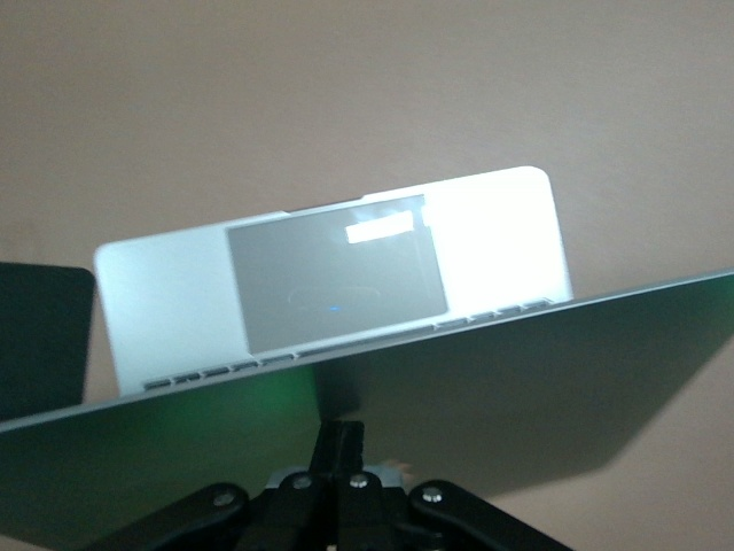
### ok so point <416, 136> and point <586, 426>, which one is further away from the camera in this shot
Tell me briefly.
Point <416, 136> is the more distant one.

### ok so point <323, 30> and point <268, 520>, which one is further away from the camera in this shot
Tell me briefly.
Point <323, 30> is the more distant one.

### Could you work out the distance between point <239, 361> and point <586, 426>? Tell me briefly.
Close to 211 millimetres.

### Under 500 millimetres from the camera, point <192, 290>? Reply YES or NO.
YES

### How far from the camera would you say point <629, 457> is? Tell me briefly.
It's 306 millimetres away.

### More than 600 millimetres between the camera and point <239, 361>? Reply YES or NO.
NO

